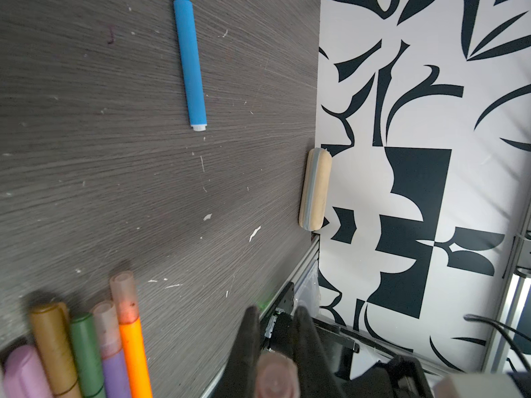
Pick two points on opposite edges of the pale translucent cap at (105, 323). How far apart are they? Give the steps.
Real span ≈ 3.8 cm
Edges: (101, 302), (113, 355)
Span in pixels = sqrt((113 - 101)^2 + (355 - 302)^2) = 54 px
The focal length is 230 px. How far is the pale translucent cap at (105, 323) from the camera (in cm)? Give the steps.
Depth = focal length * real span / span in pixels = 230 * 3.8 / 54 = 16.2 cm
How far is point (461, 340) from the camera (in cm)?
57.3
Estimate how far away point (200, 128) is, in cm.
21.8
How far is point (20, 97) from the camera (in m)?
0.120
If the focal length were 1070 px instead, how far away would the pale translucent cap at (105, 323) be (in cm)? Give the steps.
Depth = focal length * real span / span in pixels = 1070 * 3.8 / 54 = 75.3 cm
